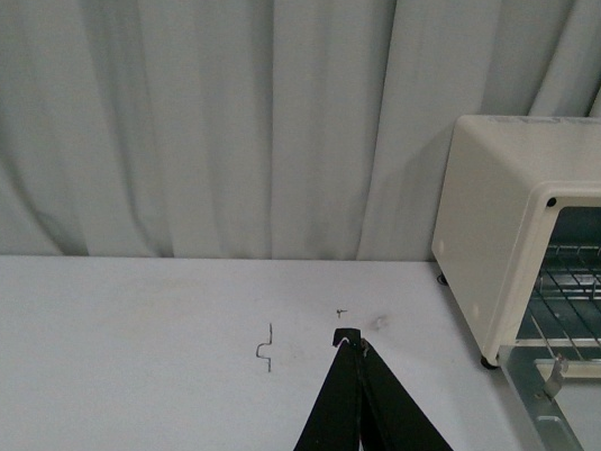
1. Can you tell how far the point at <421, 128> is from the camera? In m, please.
approx. 0.500 meters
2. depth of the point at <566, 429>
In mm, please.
approx. 322 millimeters
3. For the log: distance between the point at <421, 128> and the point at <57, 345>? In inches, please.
approx. 17.9 inches
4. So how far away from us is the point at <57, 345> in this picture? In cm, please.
approx. 46.3 centimeters
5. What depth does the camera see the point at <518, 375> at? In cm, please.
approx. 37.1 centimeters
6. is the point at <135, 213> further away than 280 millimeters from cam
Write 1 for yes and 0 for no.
1
